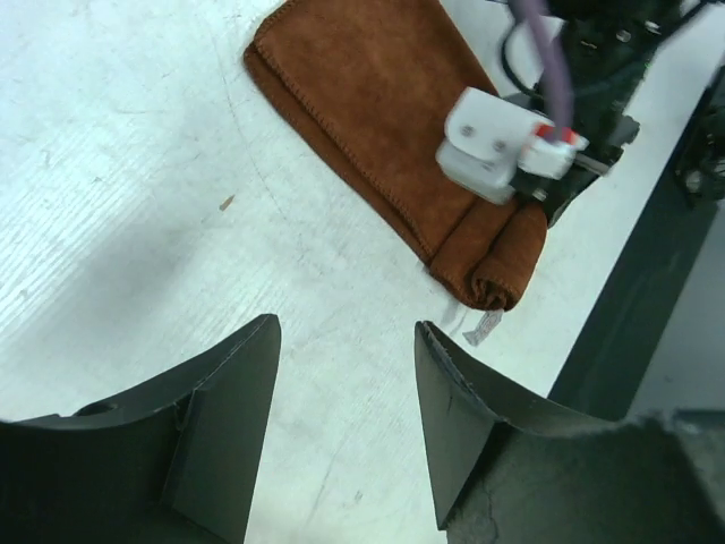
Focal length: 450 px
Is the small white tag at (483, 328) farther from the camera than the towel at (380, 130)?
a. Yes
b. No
a
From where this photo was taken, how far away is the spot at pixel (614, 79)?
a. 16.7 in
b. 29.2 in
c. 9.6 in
c
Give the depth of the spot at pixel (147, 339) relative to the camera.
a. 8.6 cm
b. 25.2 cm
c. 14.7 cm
b
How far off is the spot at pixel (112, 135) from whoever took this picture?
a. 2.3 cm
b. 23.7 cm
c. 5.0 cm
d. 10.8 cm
b
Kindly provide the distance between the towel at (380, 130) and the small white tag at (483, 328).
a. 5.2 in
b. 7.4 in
b
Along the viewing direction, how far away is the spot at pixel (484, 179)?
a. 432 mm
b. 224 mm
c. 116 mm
b
